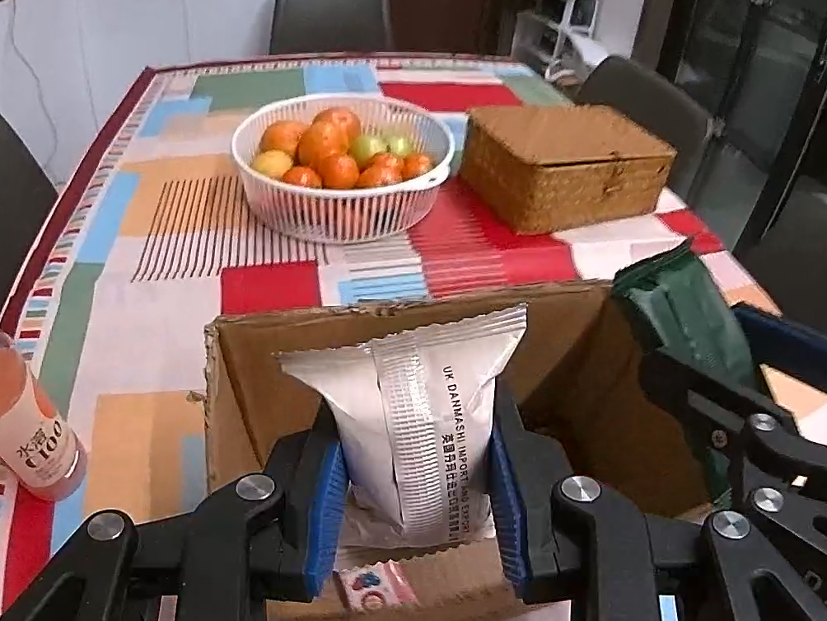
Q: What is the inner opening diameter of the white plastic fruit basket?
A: approximately 25 centimeters
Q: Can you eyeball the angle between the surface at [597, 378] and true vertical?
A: approximately 2 deg
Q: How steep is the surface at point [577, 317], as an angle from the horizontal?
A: approximately 90 deg
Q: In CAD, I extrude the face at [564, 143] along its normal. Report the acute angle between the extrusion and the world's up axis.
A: approximately 1 deg
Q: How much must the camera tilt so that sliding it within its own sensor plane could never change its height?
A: approximately 45 deg
